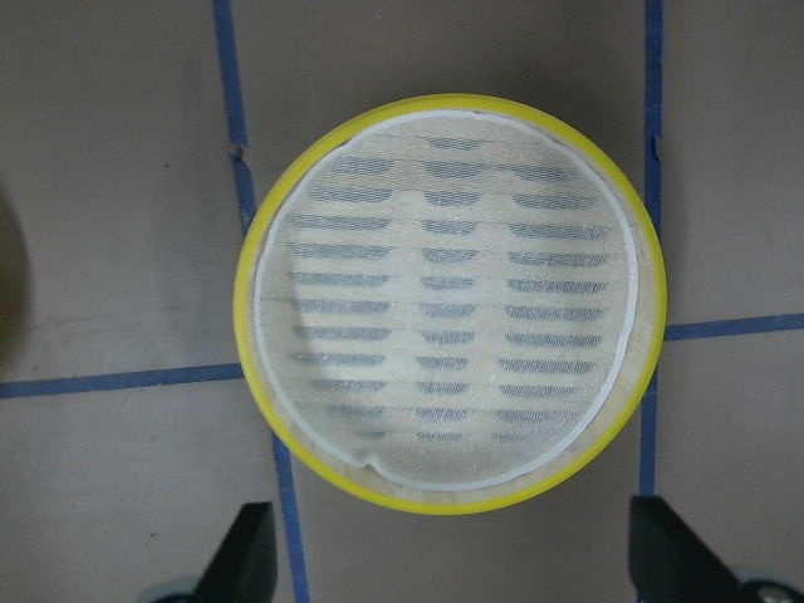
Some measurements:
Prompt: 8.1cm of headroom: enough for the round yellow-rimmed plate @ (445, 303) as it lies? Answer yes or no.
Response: Yes.

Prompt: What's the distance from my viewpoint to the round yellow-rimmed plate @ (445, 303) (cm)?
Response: 33.4cm.

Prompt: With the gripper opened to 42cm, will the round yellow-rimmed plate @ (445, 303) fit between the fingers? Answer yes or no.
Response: Yes.

